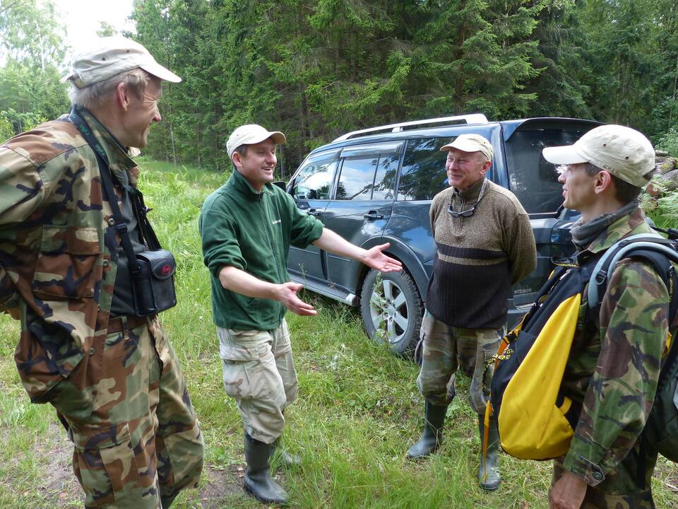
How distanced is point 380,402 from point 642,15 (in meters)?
23.5

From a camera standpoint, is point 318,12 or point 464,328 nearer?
point 464,328

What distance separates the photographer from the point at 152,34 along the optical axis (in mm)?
31141

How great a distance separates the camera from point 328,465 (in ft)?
9.32

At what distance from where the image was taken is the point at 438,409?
312cm

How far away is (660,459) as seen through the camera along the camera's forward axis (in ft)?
9.84

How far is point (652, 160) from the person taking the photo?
5.08ft

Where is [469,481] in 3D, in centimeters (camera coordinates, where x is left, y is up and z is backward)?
(-78, -136, -270)

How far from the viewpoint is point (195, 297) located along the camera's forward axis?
19.1 feet

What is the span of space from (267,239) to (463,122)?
225 centimetres

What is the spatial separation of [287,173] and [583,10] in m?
13.3

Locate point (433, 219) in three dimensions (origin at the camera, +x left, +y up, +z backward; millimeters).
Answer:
(-670, 247, -3174)

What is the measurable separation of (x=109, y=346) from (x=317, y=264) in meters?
3.62

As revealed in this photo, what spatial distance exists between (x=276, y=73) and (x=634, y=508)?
12.7 metres

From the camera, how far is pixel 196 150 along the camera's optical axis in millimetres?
26609

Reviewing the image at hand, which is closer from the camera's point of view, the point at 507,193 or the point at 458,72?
the point at 507,193

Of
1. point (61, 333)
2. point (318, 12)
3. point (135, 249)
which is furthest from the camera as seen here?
point (318, 12)

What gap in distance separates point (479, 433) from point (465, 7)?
11437 mm

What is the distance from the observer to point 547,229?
316 cm

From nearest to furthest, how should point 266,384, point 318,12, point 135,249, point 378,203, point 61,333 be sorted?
1. point 61,333
2. point 135,249
3. point 266,384
4. point 378,203
5. point 318,12

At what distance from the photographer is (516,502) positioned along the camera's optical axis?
264 centimetres

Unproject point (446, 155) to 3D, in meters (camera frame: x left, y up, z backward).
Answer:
(-0.94, 0.86, -3.91)

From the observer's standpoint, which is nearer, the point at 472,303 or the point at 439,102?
the point at 472,303
